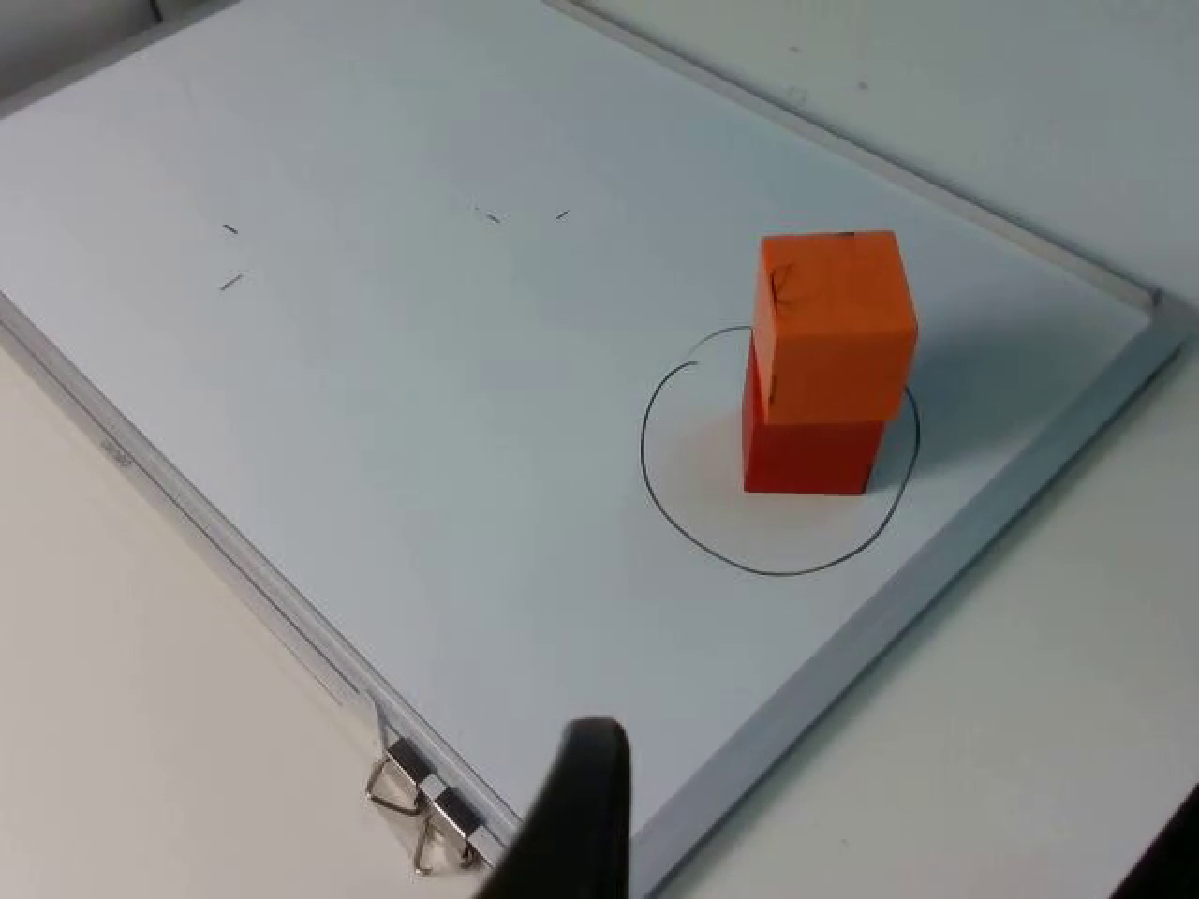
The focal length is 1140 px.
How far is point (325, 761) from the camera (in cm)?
42.8
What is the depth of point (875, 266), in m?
0.42
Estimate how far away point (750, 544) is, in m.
0.47
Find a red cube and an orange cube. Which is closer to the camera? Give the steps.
Red cube: pixel (812, 454), depth ~ 45.9 cm
Orange cube: pixel (834, 319), depth ~ 40.4 cm
Compare the depths: 40.4 < 45.9
Answer: orange cube
